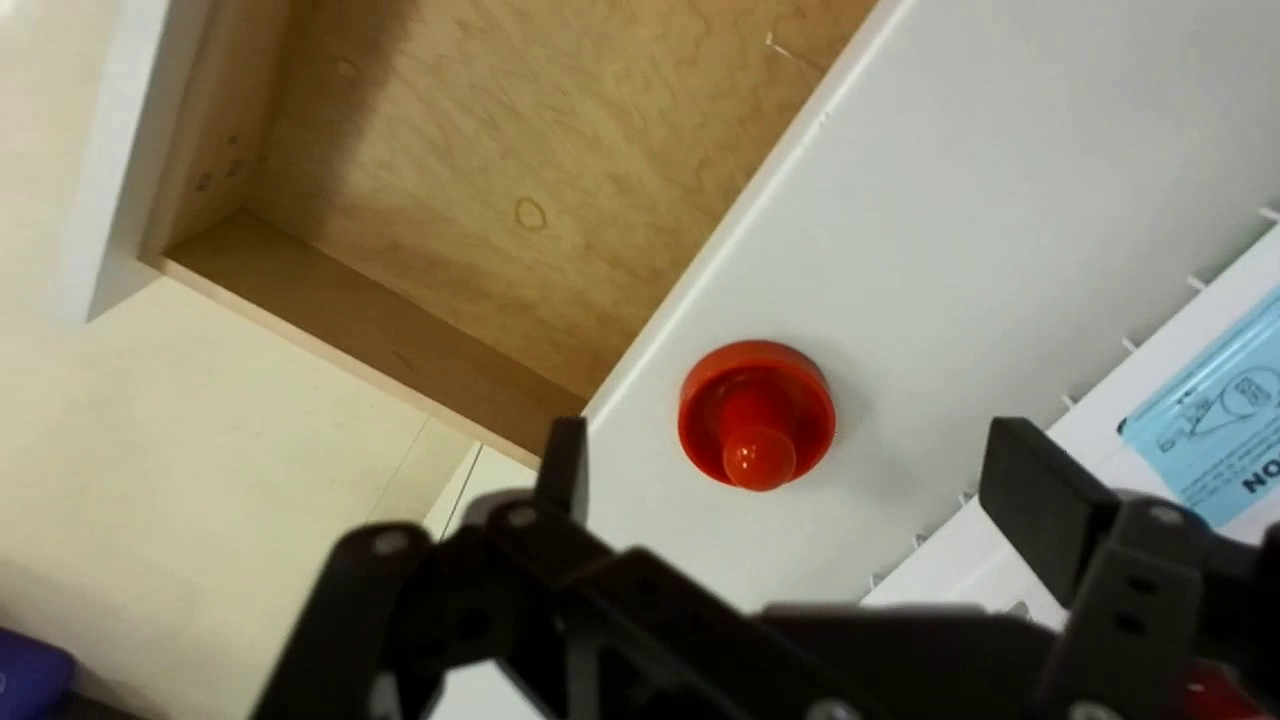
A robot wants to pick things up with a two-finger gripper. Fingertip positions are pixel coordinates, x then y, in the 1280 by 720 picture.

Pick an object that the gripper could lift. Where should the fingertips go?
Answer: [[669, 432], [841, 393]]

